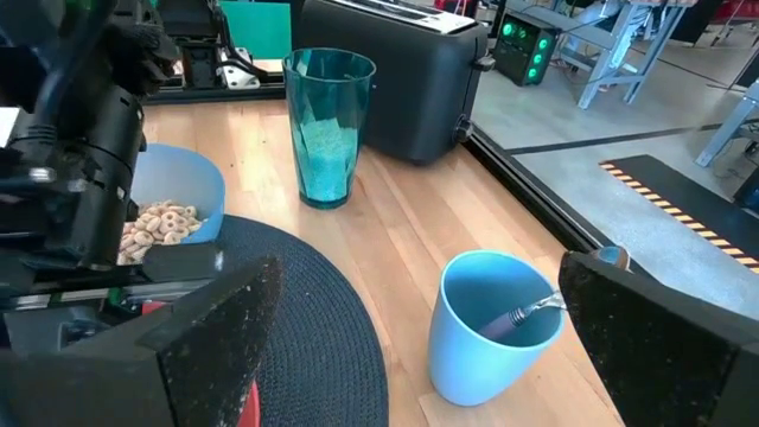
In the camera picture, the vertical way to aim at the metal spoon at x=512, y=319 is down.
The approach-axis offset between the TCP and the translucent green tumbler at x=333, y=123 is 0.28 m.
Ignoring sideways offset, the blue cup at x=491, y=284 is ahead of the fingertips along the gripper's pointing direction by 0.15 m.
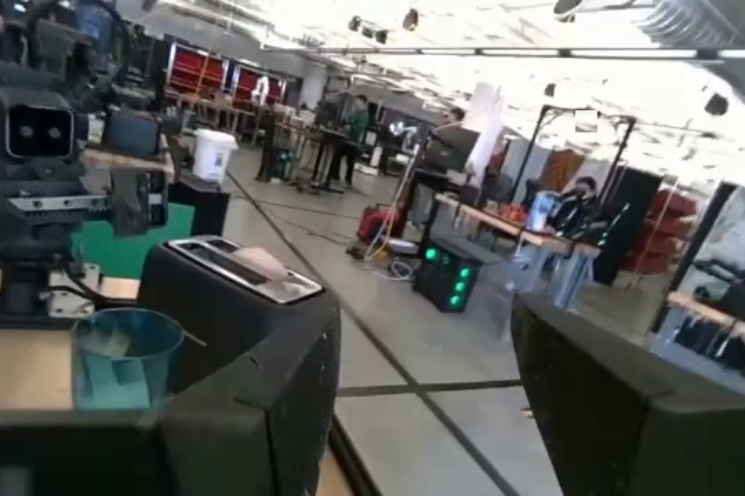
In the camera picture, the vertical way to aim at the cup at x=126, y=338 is down.
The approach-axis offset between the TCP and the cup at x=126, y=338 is 0.28 m.
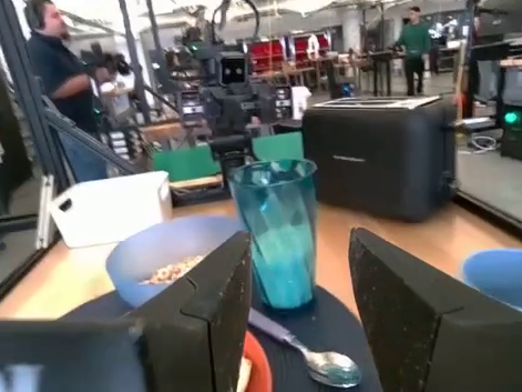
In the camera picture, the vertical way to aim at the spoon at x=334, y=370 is down.
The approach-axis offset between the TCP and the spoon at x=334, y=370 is 0.14 m.
